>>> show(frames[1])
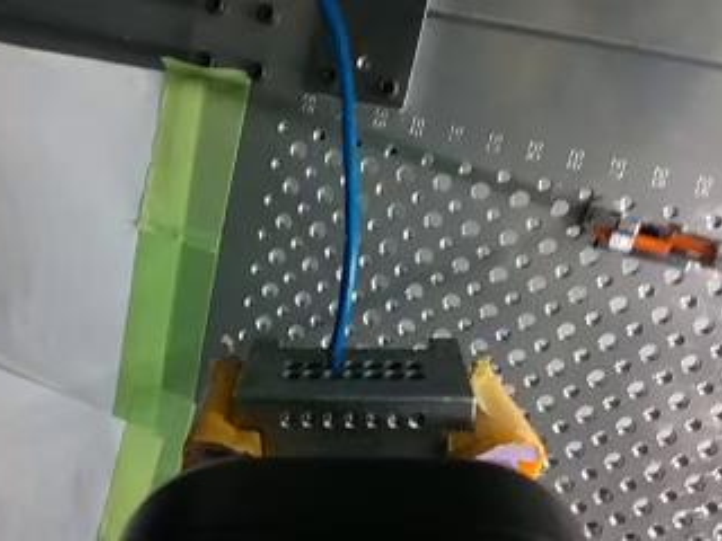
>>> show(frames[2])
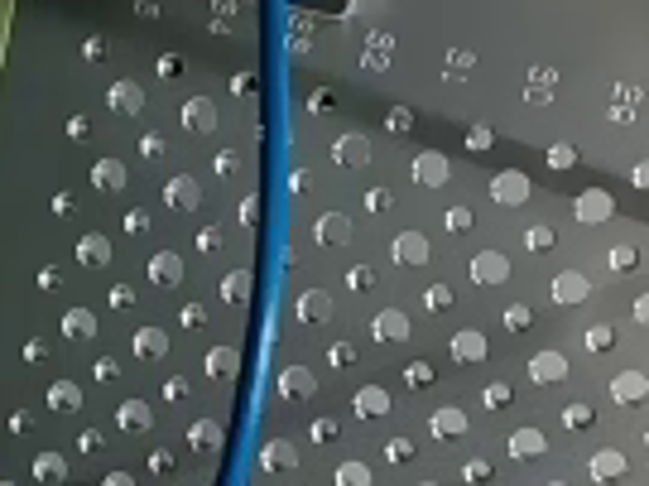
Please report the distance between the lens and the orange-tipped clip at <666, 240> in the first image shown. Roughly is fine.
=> 19 cm
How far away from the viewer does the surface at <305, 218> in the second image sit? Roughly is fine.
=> 37 cm
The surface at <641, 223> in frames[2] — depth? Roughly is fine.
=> 35 cm
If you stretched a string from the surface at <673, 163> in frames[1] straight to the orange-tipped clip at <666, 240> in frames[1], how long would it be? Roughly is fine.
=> 16 cm
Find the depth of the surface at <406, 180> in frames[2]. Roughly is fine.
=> 36 cm
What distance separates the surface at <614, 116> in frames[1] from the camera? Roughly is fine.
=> 33 cm
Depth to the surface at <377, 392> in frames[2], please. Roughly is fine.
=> 37 cm
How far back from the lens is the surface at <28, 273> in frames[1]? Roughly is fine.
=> 42 cm
